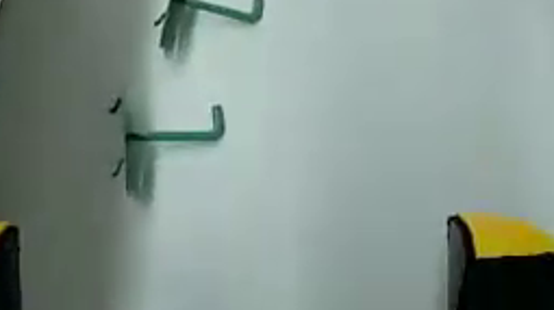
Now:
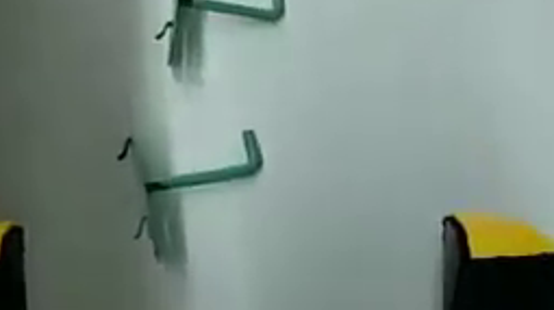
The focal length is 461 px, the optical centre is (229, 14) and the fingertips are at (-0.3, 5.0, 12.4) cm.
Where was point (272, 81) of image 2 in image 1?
[247, 70]
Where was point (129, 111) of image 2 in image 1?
[123, 82]
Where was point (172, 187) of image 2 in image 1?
[148, 140]
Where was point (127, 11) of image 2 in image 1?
[132, 10]
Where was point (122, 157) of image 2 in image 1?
[113, 111]
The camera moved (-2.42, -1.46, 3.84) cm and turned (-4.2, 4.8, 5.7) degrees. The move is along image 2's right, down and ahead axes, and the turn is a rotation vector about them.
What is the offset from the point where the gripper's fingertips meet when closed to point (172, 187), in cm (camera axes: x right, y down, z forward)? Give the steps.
Match in image 1: (148, 140)
Lens distortion: small
Corrected for the turn = (148, 140) rotated by (4.2, -4.8, -5.7) degrees = (121, 115)
Shift in y = 115 - 187 = -72 px
Pixels from centre = 115 - 14 = 101 px
Depth = (focal length * move down - pixels from centre * move ahead) / shift = (461 * (-1.46) - 101 * 3.84) / (-72) = (-673.06 - 387.84) / (-72) = -1060.9 / (-72) = 14.7 cm
Right of the camera ~ -1.9 cm
Down from the camera ~ 5.9 cm
From the fingertips = (right, down, depth) - fingertips = (-1.9, 5.9, 14.7) - (-0.3, 5.0, 12.4) = (-1.6, 0.9, 2.3) cm
Between the fingers? no
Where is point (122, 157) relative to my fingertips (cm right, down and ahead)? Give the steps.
Match in image 1: (113, 111)
Lens distortion: small
Corrected for the turn = (113, 111) rotated by (4.2, -4.8, -5.7) degrees = (82, 91)
Shift in y = 91 - 157 = -66 px
Pixels from centre = 91 - 14 = 77 px
Depth = (focal length * move down - pixels from centre * move ahead) / shift = (461 * (-1.46) - 77 * 3.84) / (-66) = (-673.06 - 295.68) / (-66) = -968.74 / (-66) = 14.7 cm
Right of the camera ~ -3.6 cm
Down from the camera ~ 4.8 cm
From the fingertips = (right, down, depth) - fingertips = (-3.6, 4.8, 14.7) - (-0.3, 5.0, 12.4) = (-3.3, -0.2, 2.3) cm
Between the fingers? no
